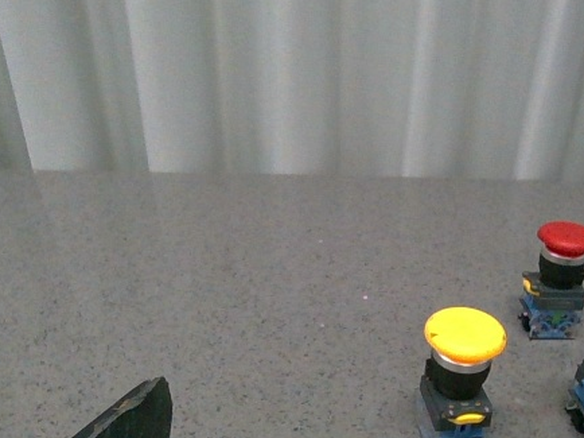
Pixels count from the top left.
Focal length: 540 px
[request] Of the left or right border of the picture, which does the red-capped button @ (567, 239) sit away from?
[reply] left
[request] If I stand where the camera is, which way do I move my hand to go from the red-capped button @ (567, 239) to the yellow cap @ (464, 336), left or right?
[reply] left
